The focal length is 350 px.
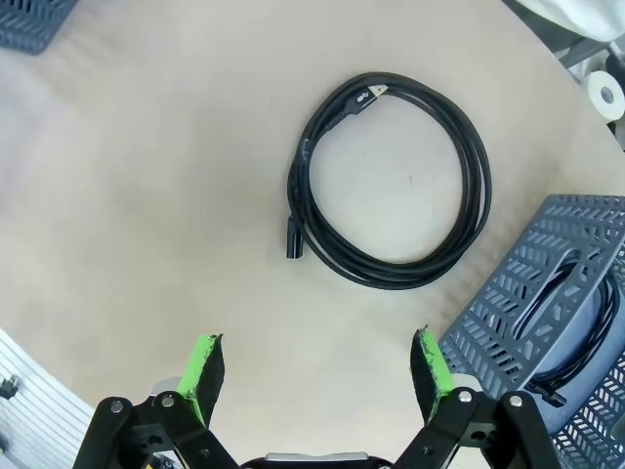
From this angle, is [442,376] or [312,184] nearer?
[442,376]

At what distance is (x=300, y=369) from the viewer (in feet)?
1.02

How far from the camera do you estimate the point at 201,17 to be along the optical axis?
0.24m

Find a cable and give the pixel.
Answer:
(571, 333)

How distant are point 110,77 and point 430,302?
347 millimetres

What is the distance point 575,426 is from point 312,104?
50.9 cm

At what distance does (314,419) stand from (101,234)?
10.59 inches

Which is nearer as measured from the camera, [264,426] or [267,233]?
[267,233]

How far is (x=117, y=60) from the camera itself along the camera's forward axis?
24.7cm

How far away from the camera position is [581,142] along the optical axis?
0.28m

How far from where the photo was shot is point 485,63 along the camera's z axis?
0.26 meters

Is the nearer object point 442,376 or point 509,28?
point 442,376

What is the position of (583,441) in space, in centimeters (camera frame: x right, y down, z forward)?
(35.5, 26.0, 30.6)

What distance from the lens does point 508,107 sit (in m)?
0.27

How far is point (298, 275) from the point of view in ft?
0.96

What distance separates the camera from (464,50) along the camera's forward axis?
259 millimetres

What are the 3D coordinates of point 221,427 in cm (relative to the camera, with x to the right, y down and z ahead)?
(-9.3, 19.1, 32.1)

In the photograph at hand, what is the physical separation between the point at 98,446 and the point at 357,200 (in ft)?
0.81
